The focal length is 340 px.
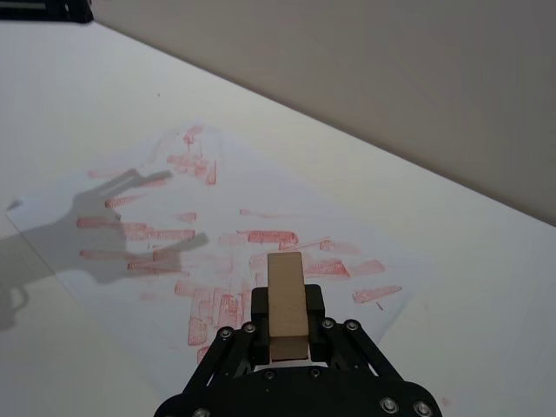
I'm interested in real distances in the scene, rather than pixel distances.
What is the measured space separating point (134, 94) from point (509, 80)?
39.9 cm

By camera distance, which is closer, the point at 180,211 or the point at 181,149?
the point at 180,211

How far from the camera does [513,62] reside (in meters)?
0.307

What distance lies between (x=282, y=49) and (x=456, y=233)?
28.7 centimetres

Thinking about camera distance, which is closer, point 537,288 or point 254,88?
point 537,288

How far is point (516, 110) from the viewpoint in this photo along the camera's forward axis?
1.067 feet

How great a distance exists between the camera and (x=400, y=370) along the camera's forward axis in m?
0.239

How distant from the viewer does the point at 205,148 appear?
14.10 inches

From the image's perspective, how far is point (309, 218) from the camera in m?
0.315

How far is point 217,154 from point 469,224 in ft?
0.863

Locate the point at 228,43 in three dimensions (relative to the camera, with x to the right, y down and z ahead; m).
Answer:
(-0.067, -0.217, 0.447)

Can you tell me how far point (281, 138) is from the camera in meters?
0.388

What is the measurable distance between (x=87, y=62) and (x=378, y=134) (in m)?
0.384

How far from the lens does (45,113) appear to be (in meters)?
0.367

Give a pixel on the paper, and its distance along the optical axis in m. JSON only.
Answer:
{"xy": [217, 226], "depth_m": 0.297}

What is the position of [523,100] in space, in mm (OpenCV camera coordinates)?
(230, -102, 318)

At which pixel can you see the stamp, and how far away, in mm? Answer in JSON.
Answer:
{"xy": [287, 301], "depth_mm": 157}

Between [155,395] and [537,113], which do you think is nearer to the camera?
[155,395]

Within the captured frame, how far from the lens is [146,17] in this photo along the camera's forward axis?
0.489m
